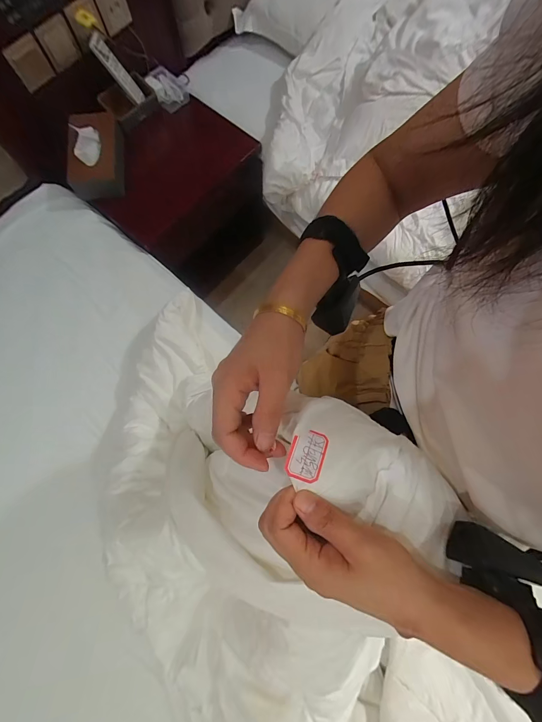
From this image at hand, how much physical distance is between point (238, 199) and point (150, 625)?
124.6 cm

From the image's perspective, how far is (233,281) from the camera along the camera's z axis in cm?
141.8

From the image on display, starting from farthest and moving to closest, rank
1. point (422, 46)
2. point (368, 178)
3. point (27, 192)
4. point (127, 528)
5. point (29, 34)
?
point (422, 46)
point (27, 192)
point (29, 34)
point (127, 528)
point (368, 178)

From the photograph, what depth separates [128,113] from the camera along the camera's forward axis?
0.93 m

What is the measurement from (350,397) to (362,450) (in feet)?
0.55

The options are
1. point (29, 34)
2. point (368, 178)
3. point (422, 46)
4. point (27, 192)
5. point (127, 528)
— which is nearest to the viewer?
point (368, 178)

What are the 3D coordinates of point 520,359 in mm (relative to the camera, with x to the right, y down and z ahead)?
(132, -1, 160)

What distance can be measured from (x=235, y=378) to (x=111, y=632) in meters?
0.88

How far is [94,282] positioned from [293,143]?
0.74 metres

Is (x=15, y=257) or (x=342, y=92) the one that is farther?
(x=342, y=92)

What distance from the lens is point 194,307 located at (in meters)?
0.80

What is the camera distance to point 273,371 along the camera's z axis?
20.7 cm

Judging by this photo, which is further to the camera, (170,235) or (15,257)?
(170,235)

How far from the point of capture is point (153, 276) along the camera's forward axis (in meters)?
0.86

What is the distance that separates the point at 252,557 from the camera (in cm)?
28.5

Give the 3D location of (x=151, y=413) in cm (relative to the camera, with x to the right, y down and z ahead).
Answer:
(-27.4, 12.1, 69.6)

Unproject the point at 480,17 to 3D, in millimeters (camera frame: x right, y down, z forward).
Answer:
(823, -1351, 1197)

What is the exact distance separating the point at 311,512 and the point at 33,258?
104.2 centimetres

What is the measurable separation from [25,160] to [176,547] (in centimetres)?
122.4

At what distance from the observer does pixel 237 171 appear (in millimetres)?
1026

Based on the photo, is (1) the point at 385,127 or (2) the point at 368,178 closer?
(2) the point at 368,178

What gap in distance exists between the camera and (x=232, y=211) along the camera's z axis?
1209 mm

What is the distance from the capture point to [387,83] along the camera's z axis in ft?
3.02
